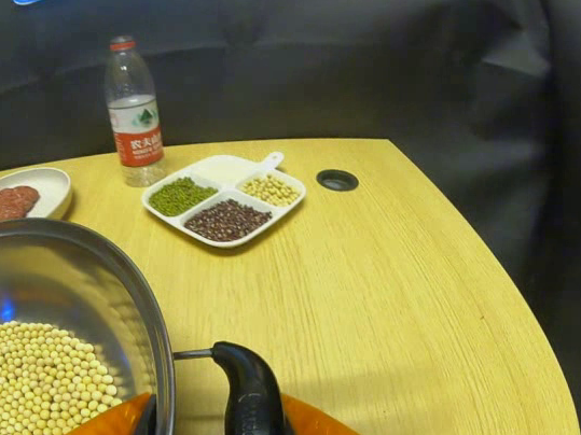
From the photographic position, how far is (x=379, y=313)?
270 mm

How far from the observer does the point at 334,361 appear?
9.01 inches

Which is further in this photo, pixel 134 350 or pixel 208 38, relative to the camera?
pixel 208 38

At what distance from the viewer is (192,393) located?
0.645ft

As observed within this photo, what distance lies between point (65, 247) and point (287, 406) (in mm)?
163

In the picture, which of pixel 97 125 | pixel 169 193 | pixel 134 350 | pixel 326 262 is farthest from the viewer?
pixel 97 125

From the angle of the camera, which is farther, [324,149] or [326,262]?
[324,149]

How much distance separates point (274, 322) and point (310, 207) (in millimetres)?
177

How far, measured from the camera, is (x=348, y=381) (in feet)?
0.704

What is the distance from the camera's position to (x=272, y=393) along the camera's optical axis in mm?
106

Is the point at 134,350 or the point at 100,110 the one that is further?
the point at 100,110

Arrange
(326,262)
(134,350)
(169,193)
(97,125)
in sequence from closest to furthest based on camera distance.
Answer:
(134,350) < (326,262) < (169,193) < (97,125)

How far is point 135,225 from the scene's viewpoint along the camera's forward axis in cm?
35.5

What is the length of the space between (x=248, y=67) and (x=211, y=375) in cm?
47.0

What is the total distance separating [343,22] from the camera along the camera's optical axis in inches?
17.83

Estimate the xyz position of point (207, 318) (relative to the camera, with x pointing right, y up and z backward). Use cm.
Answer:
(-6.4, -9.0, -25.6)

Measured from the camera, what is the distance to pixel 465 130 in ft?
1.777

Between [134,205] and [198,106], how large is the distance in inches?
8.69

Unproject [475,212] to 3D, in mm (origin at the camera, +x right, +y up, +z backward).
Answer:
(361, 21, -600)

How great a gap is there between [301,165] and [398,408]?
370 mm

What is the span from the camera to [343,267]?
0.314m

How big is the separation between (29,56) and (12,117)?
13.1cm

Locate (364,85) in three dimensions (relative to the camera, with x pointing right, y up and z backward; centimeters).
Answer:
(13.2, 24.2, -52.0)
